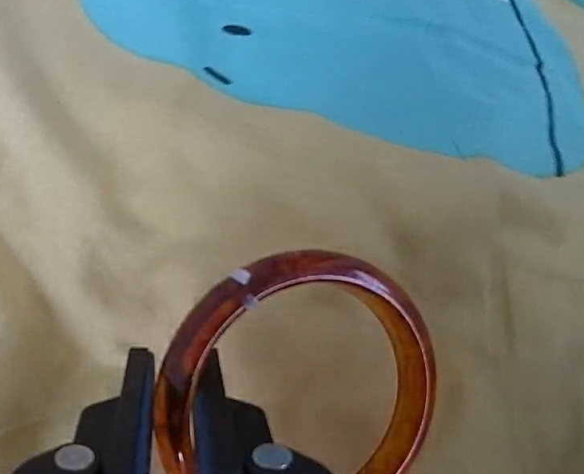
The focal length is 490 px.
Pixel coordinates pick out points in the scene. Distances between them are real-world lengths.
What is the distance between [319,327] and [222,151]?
74 mm

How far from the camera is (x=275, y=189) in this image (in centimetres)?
17.8

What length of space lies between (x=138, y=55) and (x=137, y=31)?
0.057 feet

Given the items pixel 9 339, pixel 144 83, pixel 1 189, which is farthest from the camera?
pixel 144 83

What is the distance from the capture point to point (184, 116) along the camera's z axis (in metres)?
0.185

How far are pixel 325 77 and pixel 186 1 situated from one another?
0.264ft

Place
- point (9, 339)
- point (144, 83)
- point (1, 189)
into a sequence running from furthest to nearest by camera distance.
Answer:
point (144, 83), point (1, 189), point (9, 339)

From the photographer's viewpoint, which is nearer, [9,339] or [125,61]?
[9,339]

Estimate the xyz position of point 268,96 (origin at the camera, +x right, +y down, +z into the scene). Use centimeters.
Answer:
(-0.9, -5.8, 19.8)

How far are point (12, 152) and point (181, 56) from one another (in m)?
0.084

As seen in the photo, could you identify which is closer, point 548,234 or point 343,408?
point 343,408

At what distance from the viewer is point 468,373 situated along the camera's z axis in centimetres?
16.5

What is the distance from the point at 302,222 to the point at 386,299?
58 mm

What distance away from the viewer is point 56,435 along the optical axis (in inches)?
5.07

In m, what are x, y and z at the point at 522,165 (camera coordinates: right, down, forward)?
(0.111, -0.032, 0.212)

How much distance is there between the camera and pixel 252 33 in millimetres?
216

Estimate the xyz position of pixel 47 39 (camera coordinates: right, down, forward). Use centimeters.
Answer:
(-10.8, -9.2, 19.1)

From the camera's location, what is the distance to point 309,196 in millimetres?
179

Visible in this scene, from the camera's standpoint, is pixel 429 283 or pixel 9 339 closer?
pixel 9 339

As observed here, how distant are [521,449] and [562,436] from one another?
24 mm

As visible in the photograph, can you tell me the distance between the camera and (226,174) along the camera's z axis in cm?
17.7

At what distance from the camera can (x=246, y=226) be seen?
0.170 m

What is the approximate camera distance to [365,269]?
12.3cm
